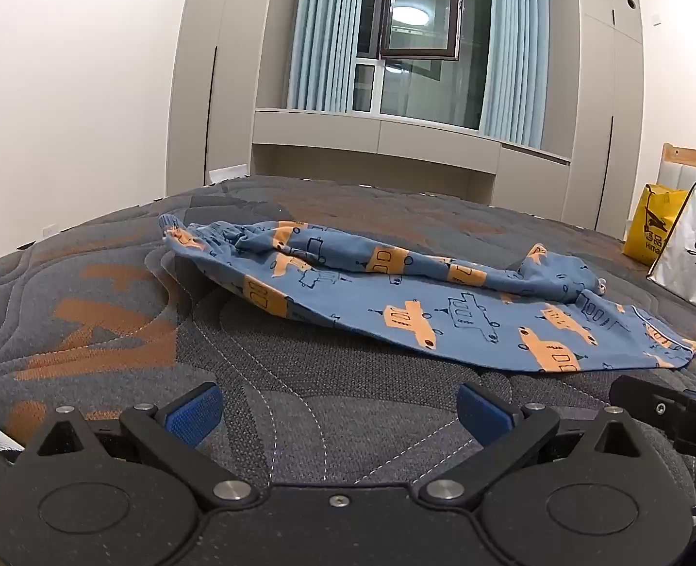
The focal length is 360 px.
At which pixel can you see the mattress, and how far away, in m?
[316, 414], 0.197 m

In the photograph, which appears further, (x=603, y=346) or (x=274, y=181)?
(x=274, y=181)

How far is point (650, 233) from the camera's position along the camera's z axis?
792mm

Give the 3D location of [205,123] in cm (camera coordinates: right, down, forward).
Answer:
(-81.4, -92.5, 183.7)

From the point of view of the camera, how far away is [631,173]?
1.72 meters

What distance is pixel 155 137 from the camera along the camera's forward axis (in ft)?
5.74

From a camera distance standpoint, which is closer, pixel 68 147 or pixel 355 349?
pixel 355 349

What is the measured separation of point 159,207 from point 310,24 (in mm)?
2023

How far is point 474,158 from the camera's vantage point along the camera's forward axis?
71.94 inches

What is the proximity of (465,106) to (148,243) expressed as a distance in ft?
8.90

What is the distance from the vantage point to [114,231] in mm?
498

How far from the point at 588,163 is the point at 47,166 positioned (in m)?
2.78

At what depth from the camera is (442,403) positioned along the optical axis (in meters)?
0.22

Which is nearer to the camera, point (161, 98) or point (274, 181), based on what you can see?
point (274, 181)

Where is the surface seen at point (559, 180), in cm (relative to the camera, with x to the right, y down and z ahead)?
(124.2, -61.4, 181.1)

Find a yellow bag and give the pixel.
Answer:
(655,227)

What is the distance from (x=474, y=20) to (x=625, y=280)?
8.691ft

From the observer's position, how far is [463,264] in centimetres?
41.5

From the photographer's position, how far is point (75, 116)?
1.13 meters
